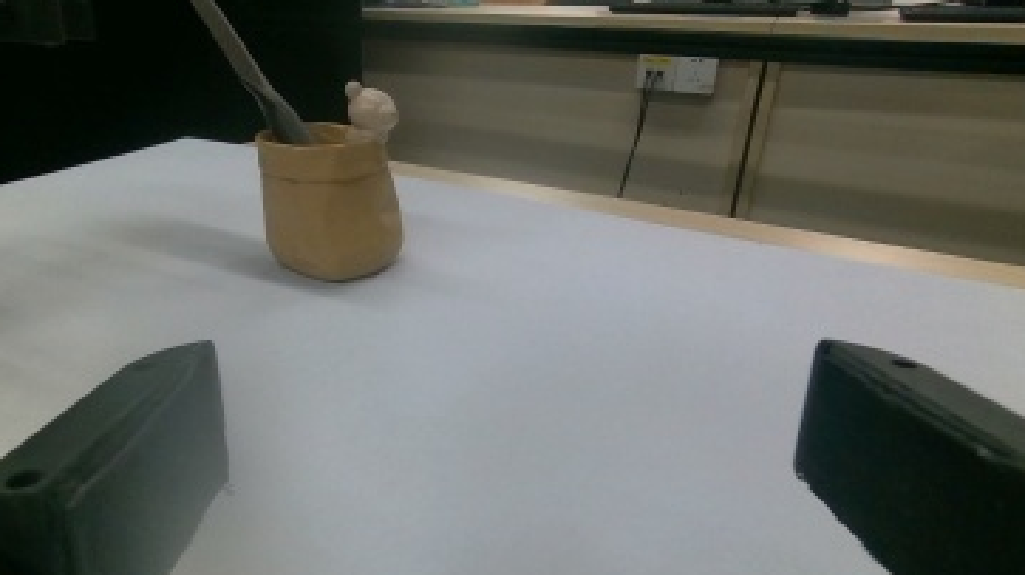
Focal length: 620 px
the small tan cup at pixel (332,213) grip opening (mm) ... 78
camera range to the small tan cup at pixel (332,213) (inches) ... 13.5
